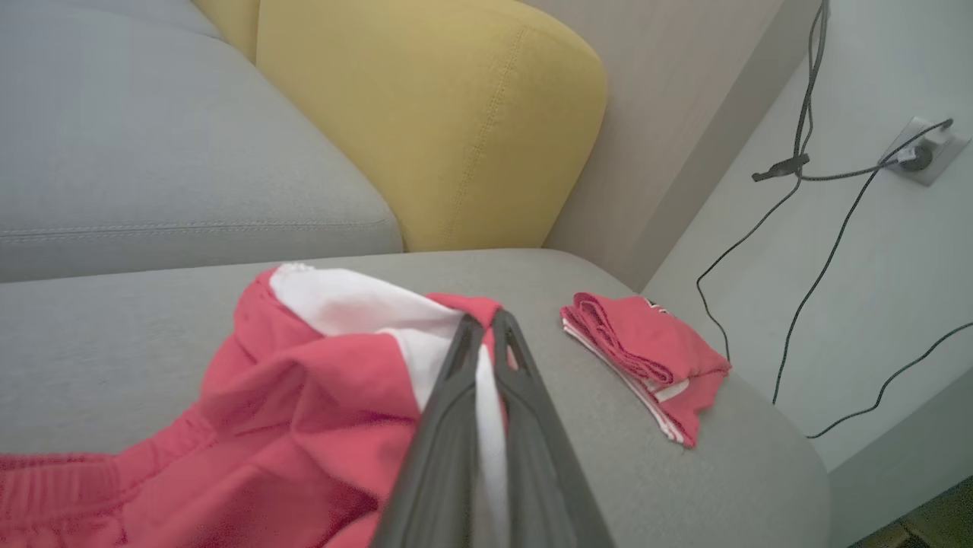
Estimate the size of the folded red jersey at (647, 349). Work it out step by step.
Real size ≈ 16.1 cm
Endpoints: (592, 294), (706, 408)
Size in pixels = sqrt((706 - 592)^2 + (408 - 294)^2) = 161 px
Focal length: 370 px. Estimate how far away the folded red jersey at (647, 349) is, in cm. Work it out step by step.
Distance = focal length * real size / size in pixels = 370 * 16.1 / 161 = 37.0 cm
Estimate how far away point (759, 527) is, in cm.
30.5
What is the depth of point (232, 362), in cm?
14.2
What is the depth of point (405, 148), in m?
0.627
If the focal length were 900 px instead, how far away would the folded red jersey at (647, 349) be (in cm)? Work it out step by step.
Distance = focal length * real size / size in pixels = 900 * 16.1 / 161 = 90.0 cm
